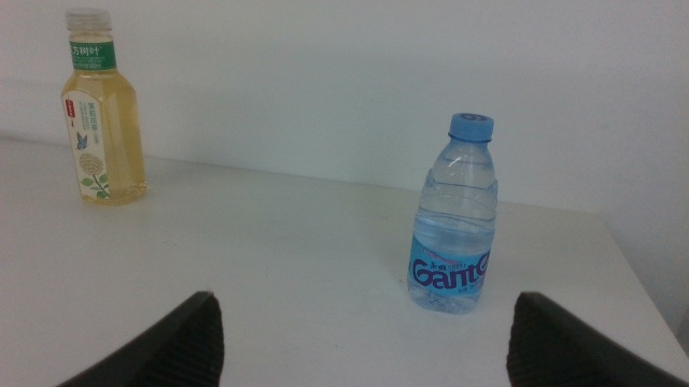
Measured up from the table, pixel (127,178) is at 0.031m.
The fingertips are 0.181m off the table.
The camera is 0.257m above the table.
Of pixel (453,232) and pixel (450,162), pixel (450,162) is higher.
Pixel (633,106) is 0.142m above the table.
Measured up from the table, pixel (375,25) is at 0.206m.
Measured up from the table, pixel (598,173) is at 0.056m.
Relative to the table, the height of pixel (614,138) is 0.102m.
